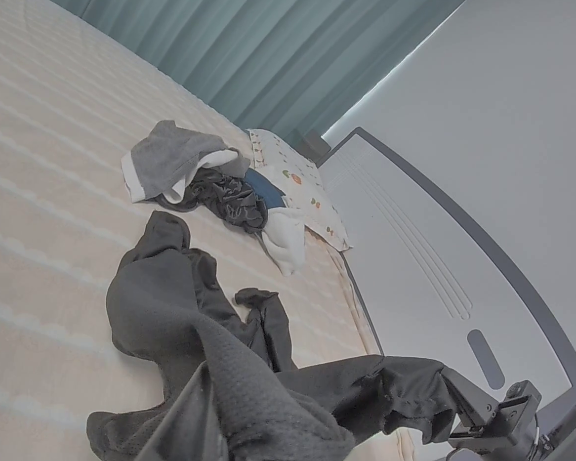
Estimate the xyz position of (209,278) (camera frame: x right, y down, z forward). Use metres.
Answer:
(-0.111, 0.070, 0.352)

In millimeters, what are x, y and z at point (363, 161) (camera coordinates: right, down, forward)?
(369, -329, 1227)

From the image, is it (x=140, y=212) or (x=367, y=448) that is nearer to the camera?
(x=140, y=212)

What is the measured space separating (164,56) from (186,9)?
0.311m

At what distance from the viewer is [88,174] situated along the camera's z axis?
319 millimetres

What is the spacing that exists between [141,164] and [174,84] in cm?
87.9

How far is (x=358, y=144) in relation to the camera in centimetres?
132.4

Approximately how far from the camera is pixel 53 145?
0.286 m

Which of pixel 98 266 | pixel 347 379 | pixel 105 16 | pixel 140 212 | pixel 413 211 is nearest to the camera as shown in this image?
pixel 347 379

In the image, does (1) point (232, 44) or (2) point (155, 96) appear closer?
(2) point (155, 96)

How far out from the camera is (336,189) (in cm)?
125.6

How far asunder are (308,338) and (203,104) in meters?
1.116

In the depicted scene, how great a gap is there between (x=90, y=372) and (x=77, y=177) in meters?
0.284

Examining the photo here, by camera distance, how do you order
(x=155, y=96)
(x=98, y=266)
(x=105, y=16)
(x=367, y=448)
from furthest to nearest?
(x=105, y=16)
(x=155, y=96)
(x=367, y=448)
(x=98, y=266)

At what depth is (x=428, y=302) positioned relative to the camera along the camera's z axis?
69.1cm

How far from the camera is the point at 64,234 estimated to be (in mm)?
235

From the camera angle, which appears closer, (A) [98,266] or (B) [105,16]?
(A) [98,266]

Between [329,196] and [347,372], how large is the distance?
1.103m

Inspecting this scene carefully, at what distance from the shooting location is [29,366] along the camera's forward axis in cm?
13.3

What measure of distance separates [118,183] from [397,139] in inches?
46.72

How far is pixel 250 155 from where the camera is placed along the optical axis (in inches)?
41.51

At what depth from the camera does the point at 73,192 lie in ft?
0.911

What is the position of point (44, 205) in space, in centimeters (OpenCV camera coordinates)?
(-30.2, -3.3, 23.0)
